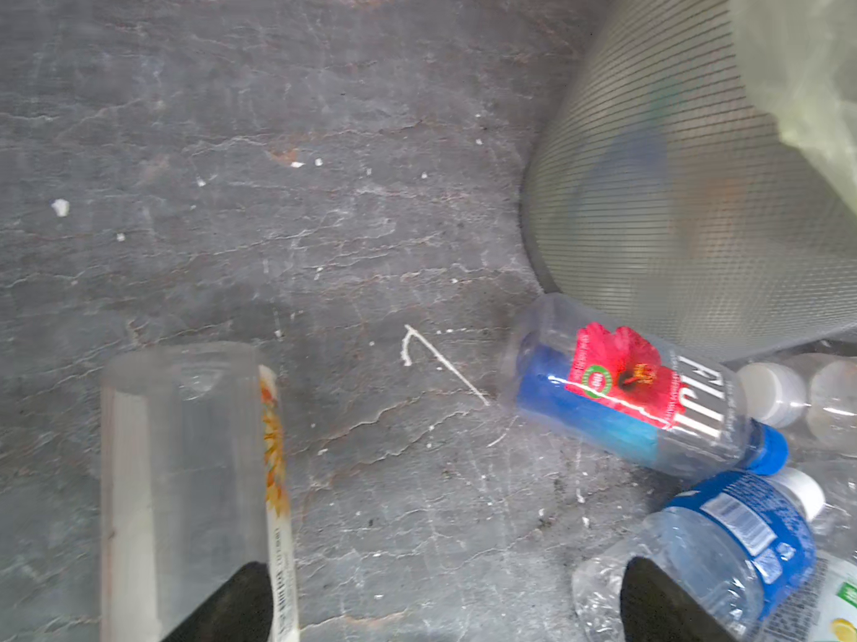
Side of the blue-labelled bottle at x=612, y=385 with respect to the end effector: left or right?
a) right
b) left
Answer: a
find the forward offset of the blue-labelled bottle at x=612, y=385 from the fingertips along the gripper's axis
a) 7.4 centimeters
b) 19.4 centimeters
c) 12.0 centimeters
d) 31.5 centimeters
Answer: c
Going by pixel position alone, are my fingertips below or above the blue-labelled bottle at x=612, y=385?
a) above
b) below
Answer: b
